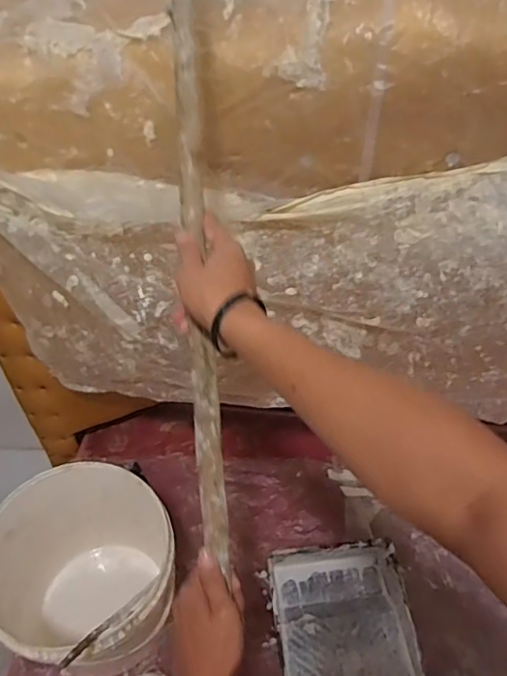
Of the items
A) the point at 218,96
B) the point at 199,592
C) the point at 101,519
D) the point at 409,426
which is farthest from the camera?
the point at 101,519

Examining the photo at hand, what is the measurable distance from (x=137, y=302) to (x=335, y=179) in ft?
1.195

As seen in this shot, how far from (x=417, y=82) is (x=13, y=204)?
0.593m

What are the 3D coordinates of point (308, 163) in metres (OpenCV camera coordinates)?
(0.084, -0.267, 0.845)

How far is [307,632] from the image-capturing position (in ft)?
3.528

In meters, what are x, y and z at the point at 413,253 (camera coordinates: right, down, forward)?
(0.253, -0.133, 0.864)

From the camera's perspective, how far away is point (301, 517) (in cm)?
124.7

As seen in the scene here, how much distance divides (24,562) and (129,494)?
220 millimetres

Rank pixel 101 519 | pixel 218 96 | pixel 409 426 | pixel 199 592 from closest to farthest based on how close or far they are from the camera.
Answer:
1. pixel 409 426
2. pixel 199 592
3. pixel 218 96
4. pixel 101 519

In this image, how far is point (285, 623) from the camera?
1097 mm

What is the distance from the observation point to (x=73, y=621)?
110.3 centimetres

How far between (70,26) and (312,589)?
1099 mm

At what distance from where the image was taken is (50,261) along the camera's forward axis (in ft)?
2.667

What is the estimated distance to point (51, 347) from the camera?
3.343ft

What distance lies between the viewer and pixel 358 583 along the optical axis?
1.159 m

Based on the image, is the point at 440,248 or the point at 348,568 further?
the point at 348,568

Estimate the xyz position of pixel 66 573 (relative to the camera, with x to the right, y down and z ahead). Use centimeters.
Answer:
(-38.6, 48.5, 112.8)

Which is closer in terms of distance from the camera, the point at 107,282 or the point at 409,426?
the point at 409,426

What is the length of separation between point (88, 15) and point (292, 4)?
0.910 feet

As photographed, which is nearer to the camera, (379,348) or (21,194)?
(21,194)

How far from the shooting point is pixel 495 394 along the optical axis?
1000mm

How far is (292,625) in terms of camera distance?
3.581 feet

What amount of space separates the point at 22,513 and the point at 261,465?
55.9 centimetres
